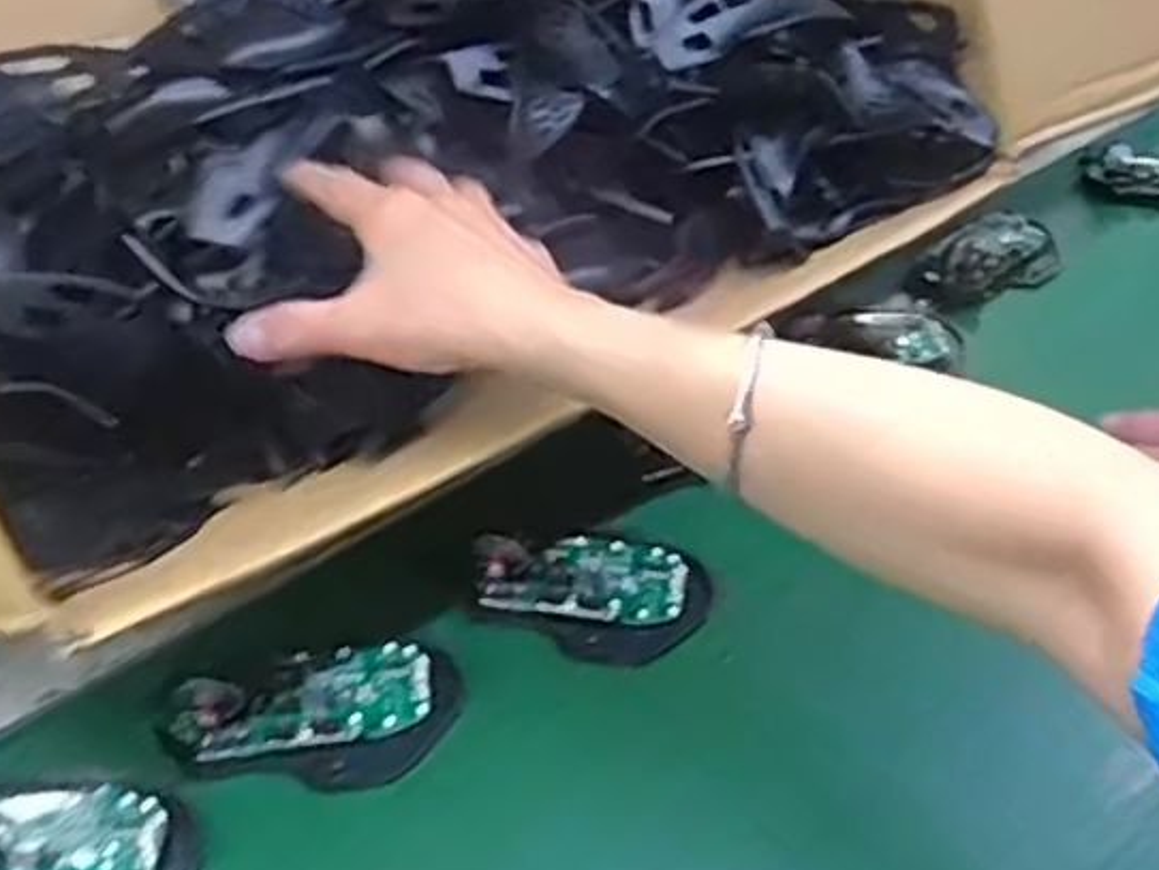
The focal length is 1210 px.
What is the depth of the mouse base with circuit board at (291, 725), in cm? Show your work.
Edges: (155, 734), (464, 694)
Physical size ≈ 12.7 cm
Apparent size = sqrt((464 - 155)^2 + (734 - 694)^2) = 312 px
Distance from the camera = focal length * physical size / apparent size = 1210 * 12.7 / 312 = 49.3 cm
